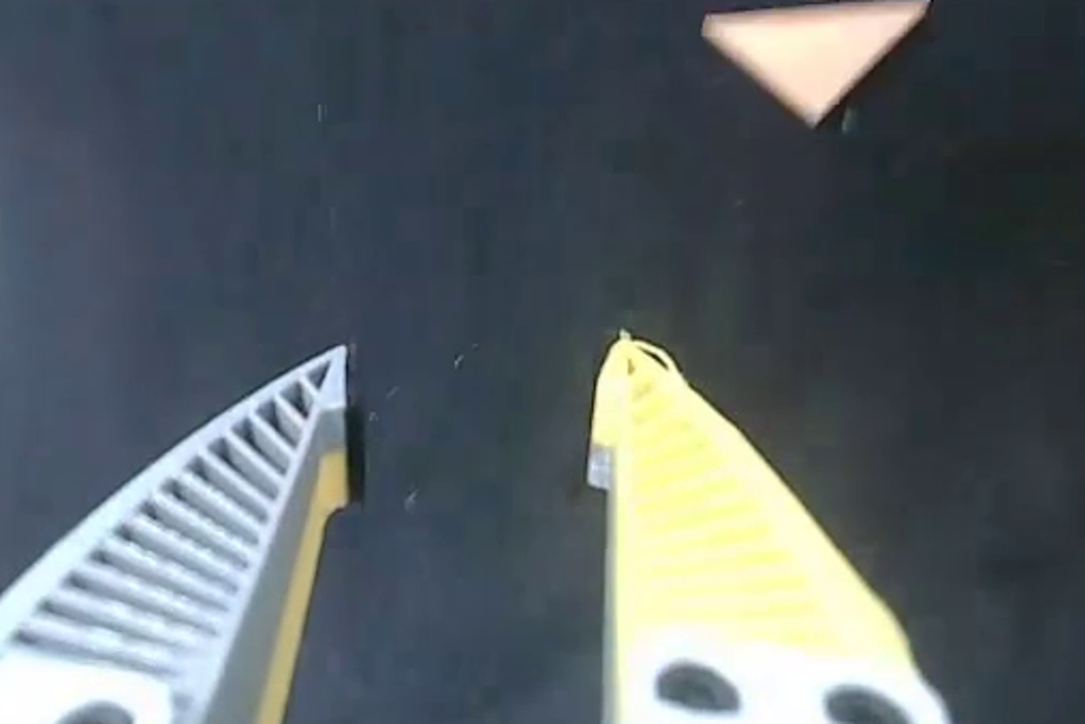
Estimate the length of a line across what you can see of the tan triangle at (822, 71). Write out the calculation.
Actual span ≈ 2.8 cm
Opposite edges: (816, 4), (827, 121)
Apparent span = sqrt((827 - 816)^2 + (121 - 4)^2) = 118 px
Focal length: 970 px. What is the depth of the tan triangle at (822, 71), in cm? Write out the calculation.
Distance = focal length * actual span / apparent span = 970 * 2.8 / 118 = 23.0 cm
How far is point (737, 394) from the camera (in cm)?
24.1
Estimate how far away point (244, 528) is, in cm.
9.7
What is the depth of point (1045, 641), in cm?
22.2
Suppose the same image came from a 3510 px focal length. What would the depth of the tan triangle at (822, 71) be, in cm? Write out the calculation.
Distance = focal length * actual span / apparent span = 3510 * 2.8 / 118 = 83.3 cm
